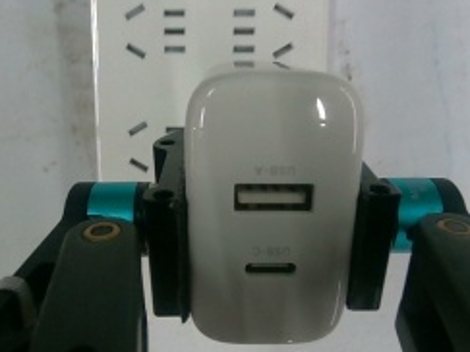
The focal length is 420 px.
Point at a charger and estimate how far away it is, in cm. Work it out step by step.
Pixel: (273, 153)
Edges: (188, 200), (354, 208)
Apparent span = √((354 − 188)² + (208 − 200)²) = 166 px
Physical span ≈ 3.4 cm
Depth = focal length × physical span / apparent span = 420 × 3.4 / 166 = 8.6 cm
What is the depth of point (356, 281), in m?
0.093
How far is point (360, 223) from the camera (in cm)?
9.0
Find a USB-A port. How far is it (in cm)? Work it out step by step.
Pixel: (273, 198)
Edges: (235, 197), (312, 197)
Apparent span = 312 − 235 = 77 px
Physical span ≈ 1.6 cm
Depth = focal length × physical span / apparent span = 420 × 1.6 / 77 = 8.7 cm
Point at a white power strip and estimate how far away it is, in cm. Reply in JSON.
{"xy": [194, 12], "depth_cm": 15.1}
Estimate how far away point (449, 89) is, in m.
0.183
